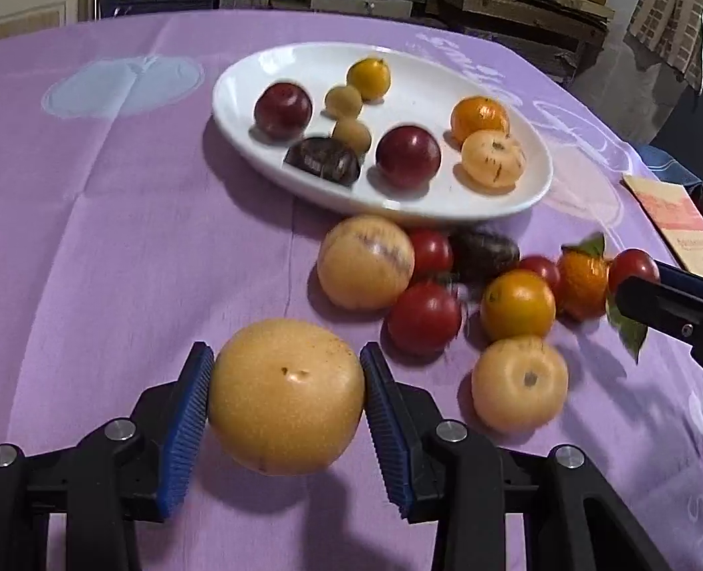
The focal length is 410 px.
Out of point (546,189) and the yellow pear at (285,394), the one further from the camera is point (546,189).
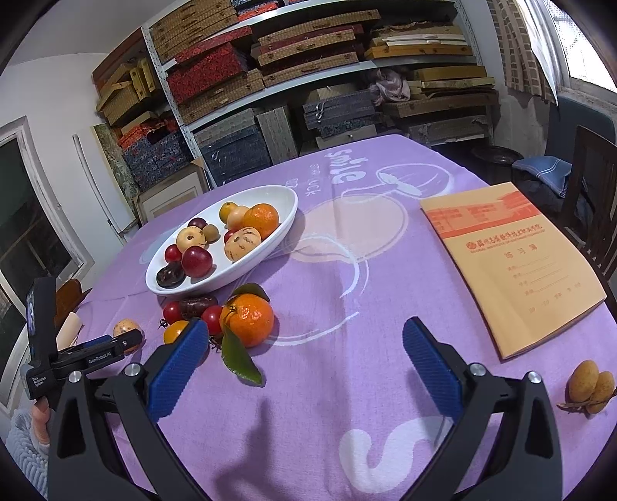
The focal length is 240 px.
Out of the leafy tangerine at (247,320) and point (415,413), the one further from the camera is the leafy tangerine at (247,320).
